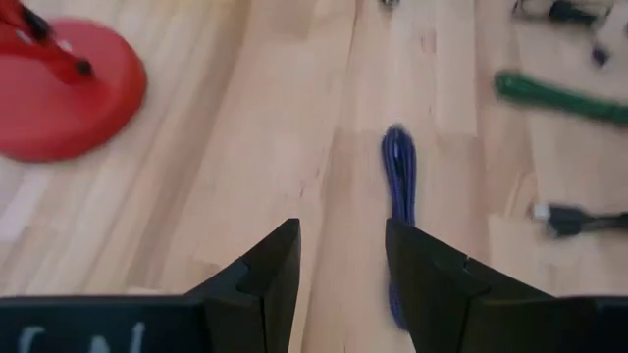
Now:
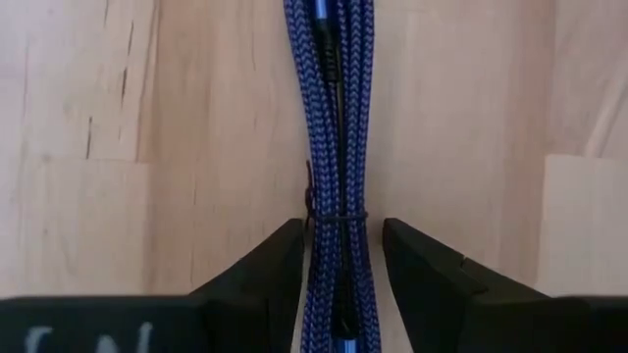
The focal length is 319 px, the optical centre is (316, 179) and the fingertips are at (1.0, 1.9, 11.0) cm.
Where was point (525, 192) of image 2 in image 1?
[481, 232]
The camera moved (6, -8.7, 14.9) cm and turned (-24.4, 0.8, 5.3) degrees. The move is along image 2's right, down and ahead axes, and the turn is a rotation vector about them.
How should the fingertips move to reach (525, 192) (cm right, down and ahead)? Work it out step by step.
Match in image 1: (481, 232)
Lens distortion: small
Corrected for the turn = (481, 232) rotated by (24.4, -0.8, -5.3) degrees = (478, 78)
Shift in y = 78 - 192 = -114 px
Pixels from centre = 78 - 179 = -101 px
Depth = (focal length × move down - pixels from centre × move ahead) / shift = (319 × (-8.7) - (-101) × 14.9) / (-114) = (-2775.3 - (-1504.9)) / (-114) = -1270.4 / (-114) = 11.1 cm
Right of the camera = (x - centre x) × depth / focal length = (525 - 316) × 11.1 / 319 = 7.3 cm
Down from the camera = (y - centre y) × depth / focal length = (192 - 179) × 11.1 / 319 = 0.5 cm
From the fingertips = (right, down, depth) - fingertips = (7.3, 0.5, 11.1) - (1.0, 1.9, 11.0) = (6.3, -1.4, 0.1) cm
Is that point where the fingertips would close? no
